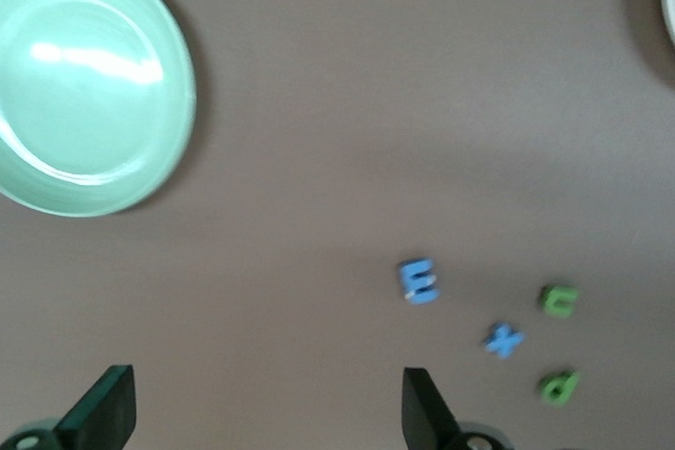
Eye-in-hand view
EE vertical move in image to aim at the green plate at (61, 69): up
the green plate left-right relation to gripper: left
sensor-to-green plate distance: 0.36 m
